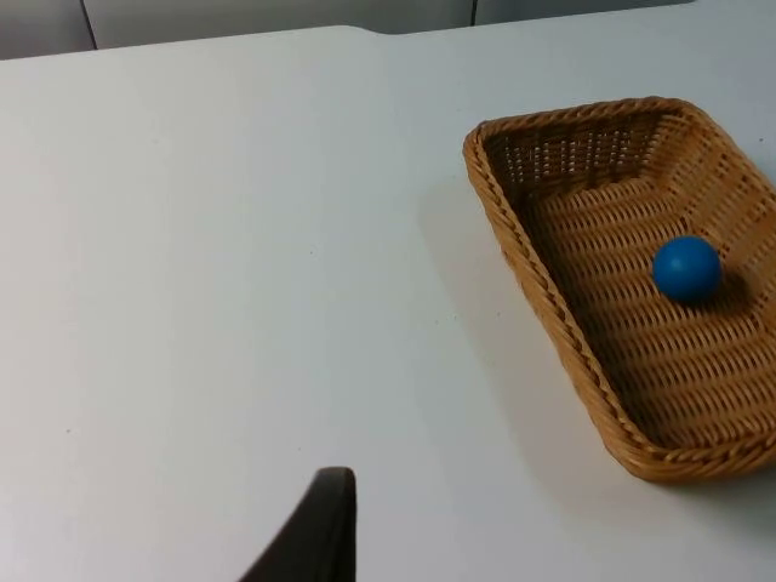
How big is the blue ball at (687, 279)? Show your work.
Physical size ≈ 4.4 cm
Edges: (687, 237), (687, 302)
Size in pixels = 302 − 237 = 65 px
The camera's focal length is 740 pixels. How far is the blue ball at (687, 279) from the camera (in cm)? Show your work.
Depth = focal length × physical size ÷ size in pixels = 740 × 4.4 ÷ 65 = 50.1 cm
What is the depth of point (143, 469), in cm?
43.6
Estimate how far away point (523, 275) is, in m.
0.478
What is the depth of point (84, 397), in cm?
46.7
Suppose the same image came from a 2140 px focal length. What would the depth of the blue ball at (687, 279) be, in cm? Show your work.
Depth = focal length × physical size ÷ size in pixels = 2140 × 4.4 ÷ 65 = 144.9 cm
